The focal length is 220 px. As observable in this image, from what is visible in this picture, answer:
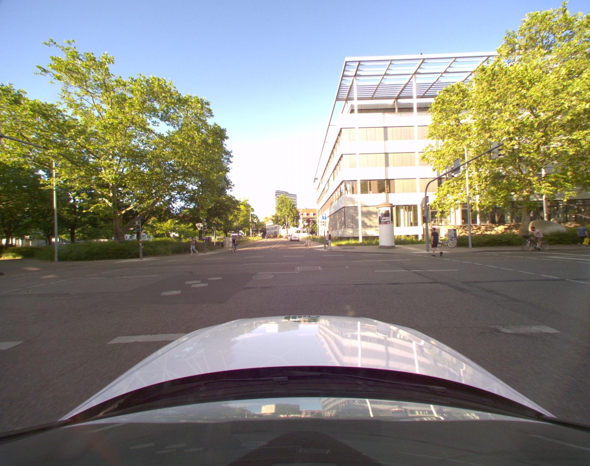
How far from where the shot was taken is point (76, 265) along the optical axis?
1618cm

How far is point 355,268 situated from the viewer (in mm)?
9494

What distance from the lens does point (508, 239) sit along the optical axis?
18.5 m

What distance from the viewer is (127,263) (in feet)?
54.2

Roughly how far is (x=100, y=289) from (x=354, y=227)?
93.2 feet

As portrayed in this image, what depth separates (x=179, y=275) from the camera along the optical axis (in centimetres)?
898

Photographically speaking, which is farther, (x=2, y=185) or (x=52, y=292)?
(x=2, y=185)

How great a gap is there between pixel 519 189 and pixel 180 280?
90.8 feet

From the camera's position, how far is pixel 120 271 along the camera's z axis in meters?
11.5

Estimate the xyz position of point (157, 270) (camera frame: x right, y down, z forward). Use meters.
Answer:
(-7.05, 1.92, 10.96)

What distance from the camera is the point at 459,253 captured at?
15.8 meters

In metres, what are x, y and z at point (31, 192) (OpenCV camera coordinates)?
(-27.93, -4.03, 23.03)

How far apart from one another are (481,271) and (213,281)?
378 inches

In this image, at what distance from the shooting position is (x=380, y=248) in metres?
20.7

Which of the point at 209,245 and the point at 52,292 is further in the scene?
the point at 209,245

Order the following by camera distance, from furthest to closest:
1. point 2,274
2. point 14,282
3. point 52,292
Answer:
point 2,274 > point 14,282 > point 52,292

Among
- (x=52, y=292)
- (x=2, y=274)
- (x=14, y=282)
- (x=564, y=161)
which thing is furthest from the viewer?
(x=564, y=161)

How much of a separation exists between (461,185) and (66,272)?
31832mm

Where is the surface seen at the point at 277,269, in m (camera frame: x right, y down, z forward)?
(-0.97, 1.65, 9.71)

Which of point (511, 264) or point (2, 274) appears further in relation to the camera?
point (2, 274)

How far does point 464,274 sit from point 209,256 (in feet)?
56.8

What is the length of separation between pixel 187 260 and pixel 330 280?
12.8 m

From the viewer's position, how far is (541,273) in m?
7.53
